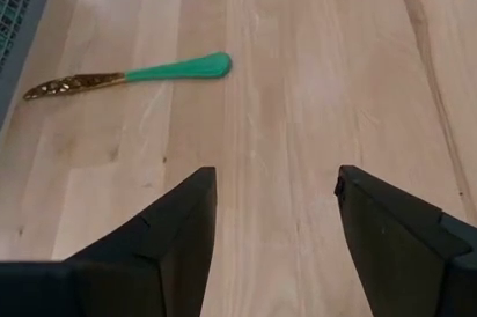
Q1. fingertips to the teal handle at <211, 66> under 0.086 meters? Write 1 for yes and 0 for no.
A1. 0

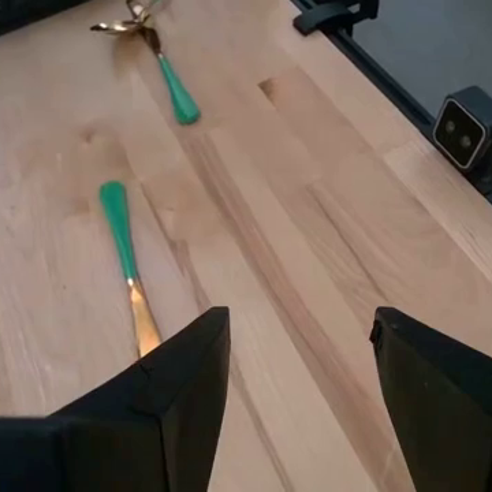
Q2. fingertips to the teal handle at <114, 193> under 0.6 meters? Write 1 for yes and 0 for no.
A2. 1

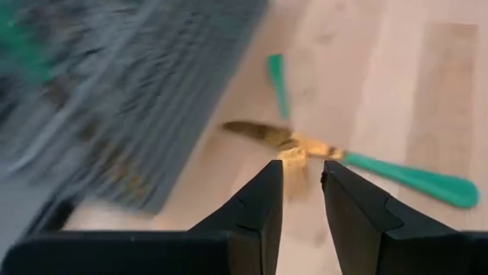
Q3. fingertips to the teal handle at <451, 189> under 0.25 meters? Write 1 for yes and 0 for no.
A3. 1

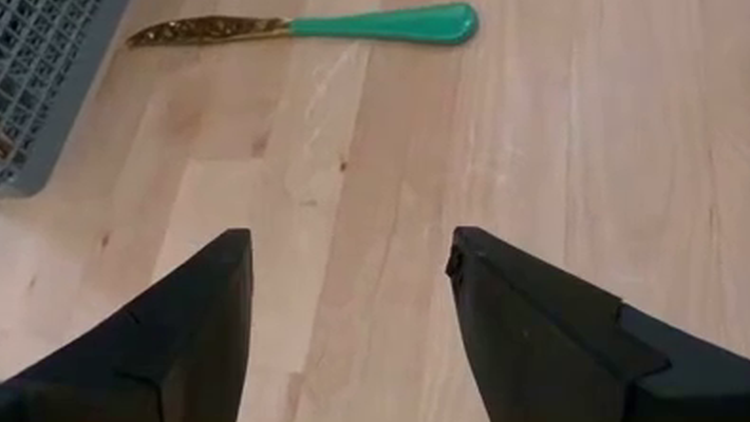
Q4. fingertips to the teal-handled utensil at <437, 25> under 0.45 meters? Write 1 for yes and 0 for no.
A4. 1

